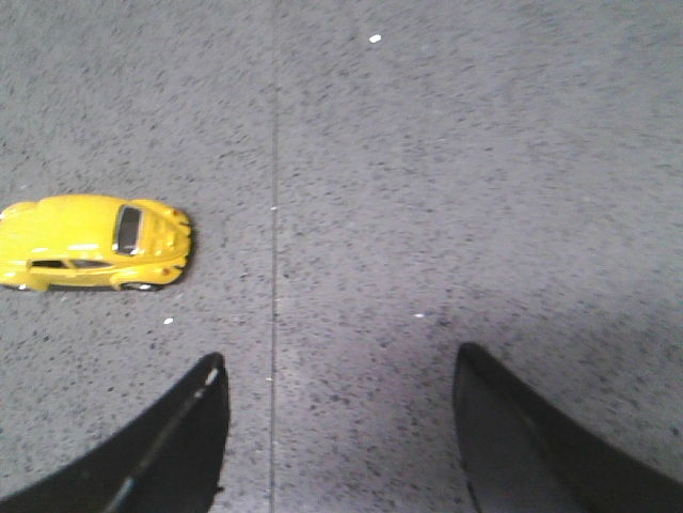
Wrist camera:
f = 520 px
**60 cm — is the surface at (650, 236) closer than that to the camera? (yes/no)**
Yes.

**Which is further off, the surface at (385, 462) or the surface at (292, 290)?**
The surface at (292, 290).

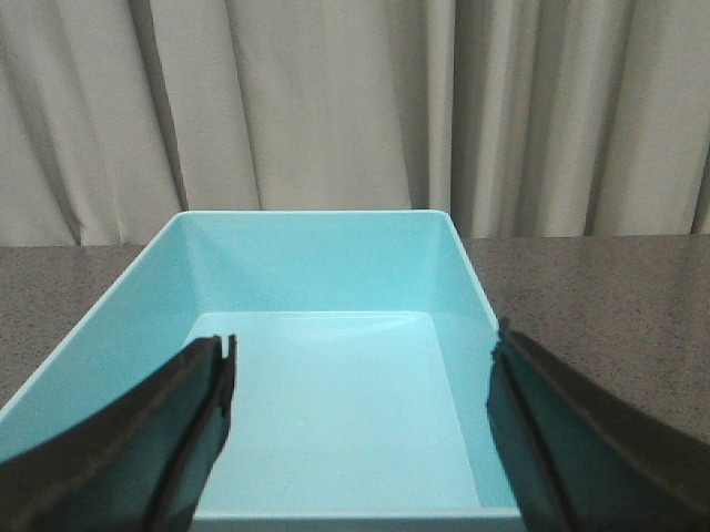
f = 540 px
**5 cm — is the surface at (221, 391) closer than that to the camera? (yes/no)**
No.

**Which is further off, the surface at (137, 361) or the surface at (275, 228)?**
The surface at (275, 228).

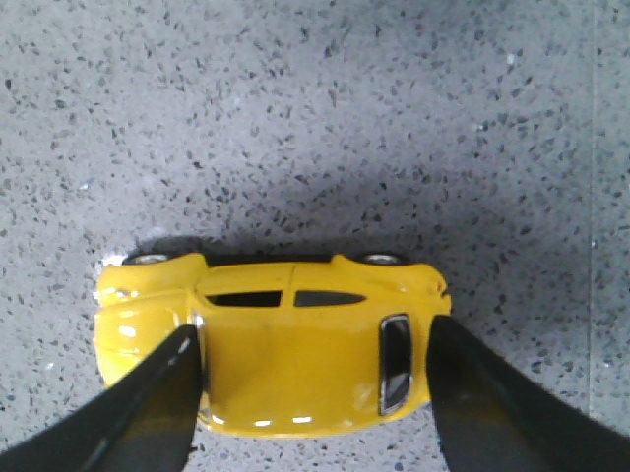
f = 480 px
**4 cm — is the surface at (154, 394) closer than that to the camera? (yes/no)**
No.

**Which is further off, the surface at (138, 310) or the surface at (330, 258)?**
The surface at (330, 258).

